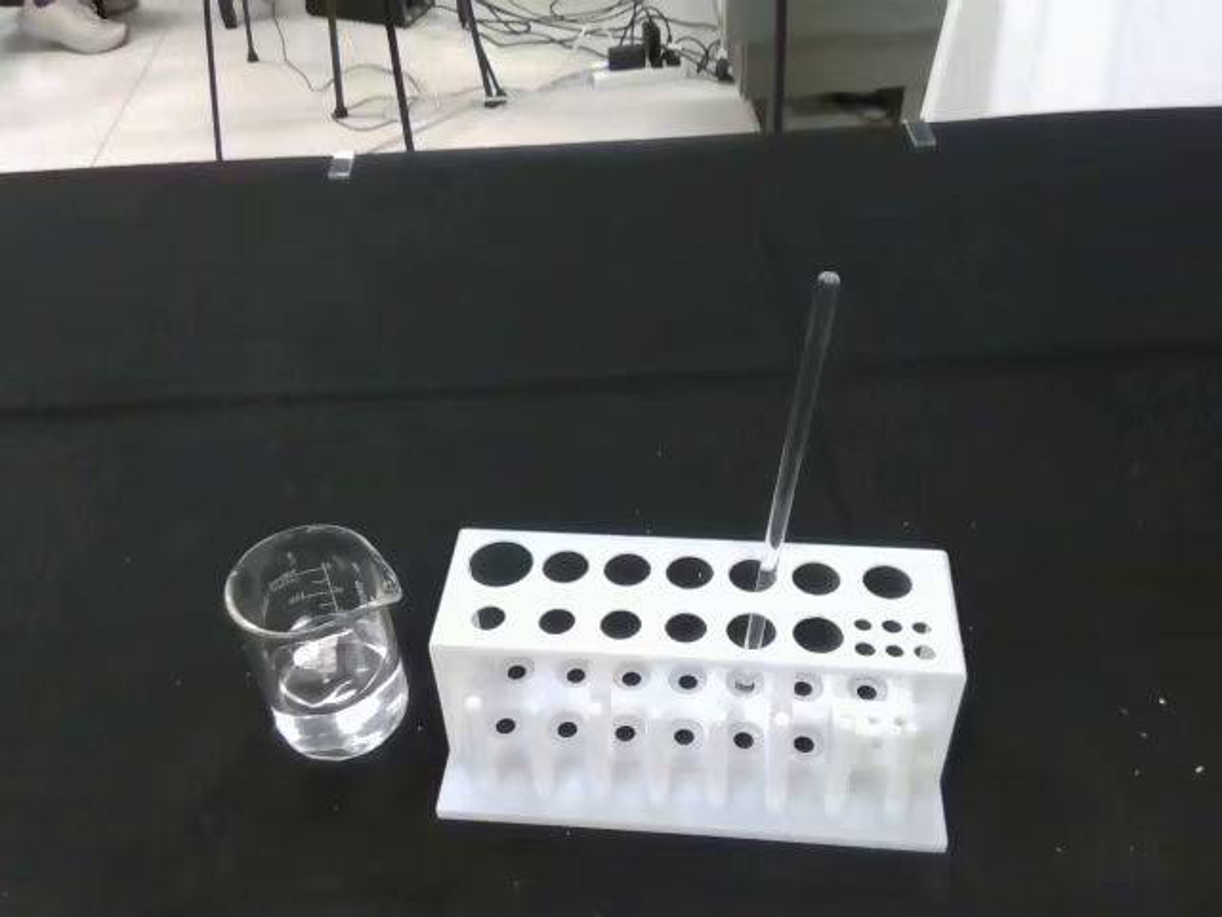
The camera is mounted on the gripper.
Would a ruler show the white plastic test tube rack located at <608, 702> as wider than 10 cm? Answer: Yes
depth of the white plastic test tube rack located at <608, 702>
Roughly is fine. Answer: 52 cm
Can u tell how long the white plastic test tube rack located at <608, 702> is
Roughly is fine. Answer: 23 cm
